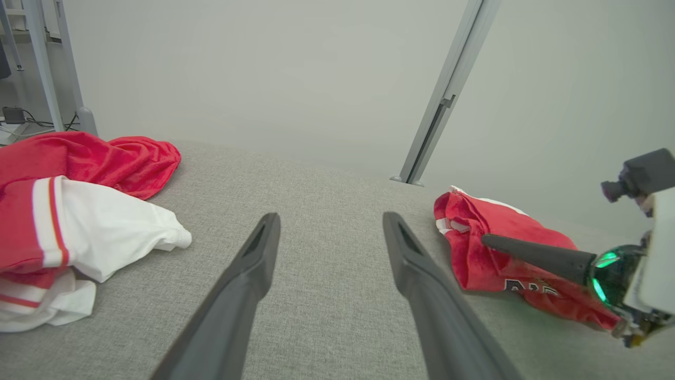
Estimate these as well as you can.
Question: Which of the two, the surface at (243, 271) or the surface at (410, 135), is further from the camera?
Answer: The surface at (410, 135)

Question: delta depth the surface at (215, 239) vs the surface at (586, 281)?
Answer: About 71 millimeters

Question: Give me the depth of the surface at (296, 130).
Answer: About 737 millimeters

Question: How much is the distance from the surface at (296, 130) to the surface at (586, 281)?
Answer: About 685 millimeters

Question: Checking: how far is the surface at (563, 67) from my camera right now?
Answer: About 631 millimeters

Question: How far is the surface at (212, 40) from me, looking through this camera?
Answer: About 618 millimeters

